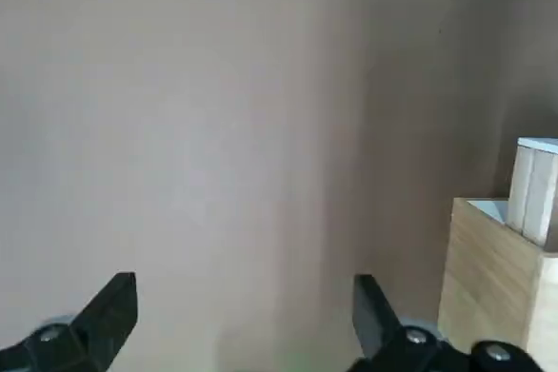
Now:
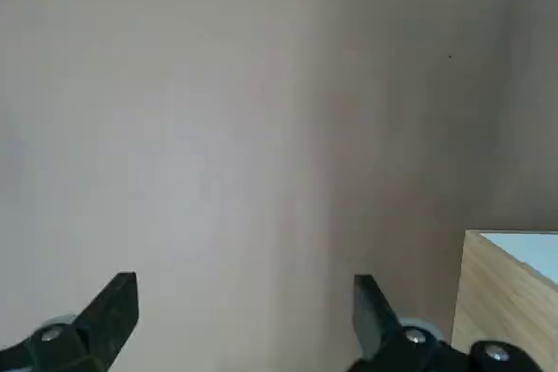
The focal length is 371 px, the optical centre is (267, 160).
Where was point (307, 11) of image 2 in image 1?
out of view
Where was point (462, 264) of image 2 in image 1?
[450, 231]
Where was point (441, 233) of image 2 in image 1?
[431, 202]
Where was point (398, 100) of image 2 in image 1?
[390, 75]
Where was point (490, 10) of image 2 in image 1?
out of view
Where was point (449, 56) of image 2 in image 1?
[439, 32]
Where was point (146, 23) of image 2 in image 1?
[149, 3]
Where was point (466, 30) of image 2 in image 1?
[454, 7]
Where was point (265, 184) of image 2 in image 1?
[264, 156]
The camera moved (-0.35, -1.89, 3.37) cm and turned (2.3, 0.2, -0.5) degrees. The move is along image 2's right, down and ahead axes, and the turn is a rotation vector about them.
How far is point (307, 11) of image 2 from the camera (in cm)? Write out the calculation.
In image 1: out of view, so can't triangulate
Depth ≈ 51.4 cm
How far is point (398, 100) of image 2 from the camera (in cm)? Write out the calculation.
In image 1: (390, 75)
Lens distortion: small
With the camera's turn undone = (390, 75) rotated by (-2.3, -0.2, 0.5) degrees = (388, 92)
Parallax in x = 388 - 398 = -10 px
Pixels from centre = 388 - 267 = 121 px
Depth = (focal length · move right - pixels from centre · move ahead) / parallax = (371 · (-0.35) - 121 · 3.37) / (-10) = (-129.85 - 407.77) / (-10) = -537.62 / (-10) = 53.8 cm
